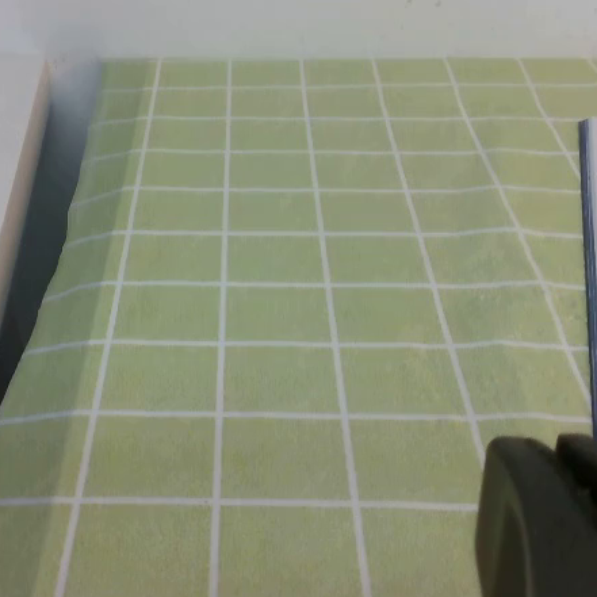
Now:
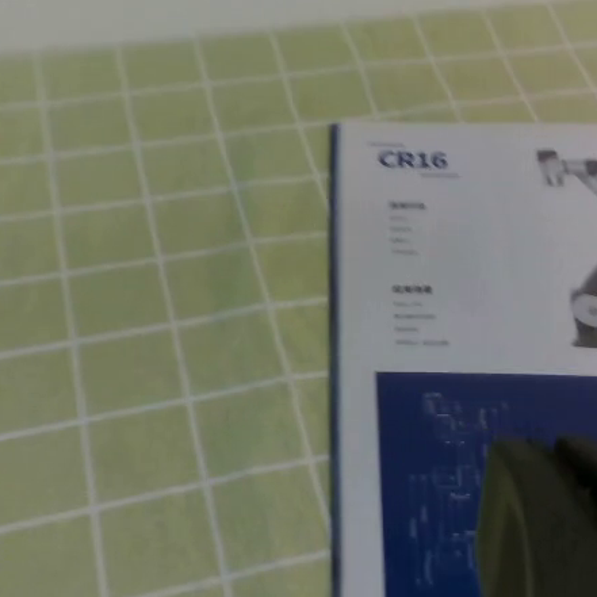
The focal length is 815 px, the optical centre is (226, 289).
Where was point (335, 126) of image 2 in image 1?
[584, 121]
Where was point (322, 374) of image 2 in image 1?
[579, 288]
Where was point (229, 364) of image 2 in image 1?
[476, 266]
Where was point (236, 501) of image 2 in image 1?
[483, 363]
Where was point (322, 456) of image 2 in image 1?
[580, 347]
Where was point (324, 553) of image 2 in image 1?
[583, 419]
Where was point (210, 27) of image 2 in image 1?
[460, 50]
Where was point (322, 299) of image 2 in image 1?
[577, 236]
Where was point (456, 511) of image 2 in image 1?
out of view
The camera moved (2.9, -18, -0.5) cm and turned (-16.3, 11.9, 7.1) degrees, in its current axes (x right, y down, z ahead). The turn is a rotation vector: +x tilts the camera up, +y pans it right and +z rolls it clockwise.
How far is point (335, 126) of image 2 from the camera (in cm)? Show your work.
Match in image 1: (584, 121)
Lens distortion: small
Without the rotation = (584, 121) rotated by (16.3, -11.9, -7.1) degrees = (385, -159)
Disparity in y = -159 - 126 = -285 px
Pixels from centre = -159 - 289 = -448 px
Depth = (focal length * move down - pixels from centre * move ahead) / disparity = (815 * (-18) - (-448) * (-0.5)) / (-285) = (-14670 - 224) / (-285) = -14894 / (-285) = 52.3 cm
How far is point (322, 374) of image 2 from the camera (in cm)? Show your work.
Match in image 1: (579, 288)
Lens distortion: small
Without the rotation = (579, 288) rotated by (16.3, -11.9, -7.1) degrees = (386, 24)
Disparity in y = 24 - 374 = -350 px
Pixels from centre = 24 - 289 = -265 px
Depth = (focal length * move down - pixels from centre * move ahead) / disparity = (815 * (-18) - (-265) * (-0.5)) / (-350) = (-14670 - 132.5) / (-350) = -14802.5 / (-350) = 42.3 cm
